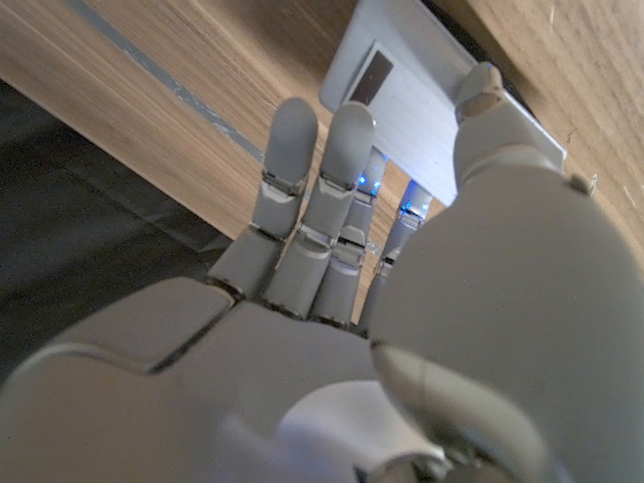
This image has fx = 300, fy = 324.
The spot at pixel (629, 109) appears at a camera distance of 12.6 cm.
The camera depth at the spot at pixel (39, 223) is 42.5 cm.
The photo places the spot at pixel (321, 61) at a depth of 18.9 cm.
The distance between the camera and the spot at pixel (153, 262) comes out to 46.8 cm.
